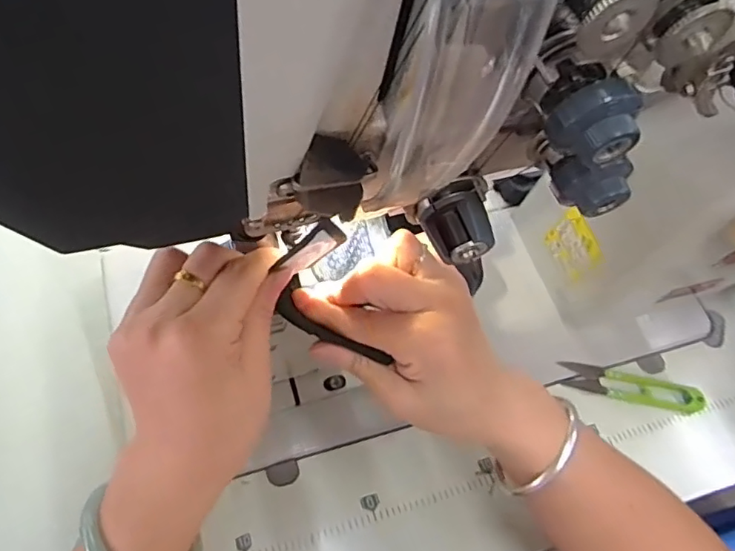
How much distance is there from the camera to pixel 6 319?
456mm

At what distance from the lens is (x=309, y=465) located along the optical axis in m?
0.438

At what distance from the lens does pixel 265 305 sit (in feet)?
0.843

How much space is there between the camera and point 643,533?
1.087 feet

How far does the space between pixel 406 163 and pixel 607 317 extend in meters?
0.442

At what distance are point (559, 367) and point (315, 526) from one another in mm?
253

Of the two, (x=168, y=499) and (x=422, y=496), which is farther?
(x=422, y=496)

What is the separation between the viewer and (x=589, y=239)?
466 millimetres

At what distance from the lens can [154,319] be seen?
9.04 inches

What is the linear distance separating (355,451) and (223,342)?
25.0 centimetres

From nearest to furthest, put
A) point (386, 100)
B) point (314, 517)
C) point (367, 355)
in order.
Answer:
point (386, 100), point (367, 355), point (314, 517)

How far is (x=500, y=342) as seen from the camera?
517mm

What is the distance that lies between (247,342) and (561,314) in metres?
0.368

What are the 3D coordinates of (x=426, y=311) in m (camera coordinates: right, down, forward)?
(0.027, 0.017, 0.266)

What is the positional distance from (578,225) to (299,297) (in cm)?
27.5

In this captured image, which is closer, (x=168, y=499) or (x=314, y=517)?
(x=168, y=499)

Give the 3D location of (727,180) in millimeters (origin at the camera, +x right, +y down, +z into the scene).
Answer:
(221, -60, 360)

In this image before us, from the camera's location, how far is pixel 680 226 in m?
0.412

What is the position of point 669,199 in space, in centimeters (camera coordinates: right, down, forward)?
(20.9, -5.4, 40.3)

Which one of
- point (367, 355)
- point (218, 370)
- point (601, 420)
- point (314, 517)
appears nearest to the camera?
point (218, 370)

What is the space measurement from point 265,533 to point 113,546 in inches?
7.57

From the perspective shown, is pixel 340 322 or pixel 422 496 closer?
pixel 340 322

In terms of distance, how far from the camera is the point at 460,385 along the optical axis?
0.266 m
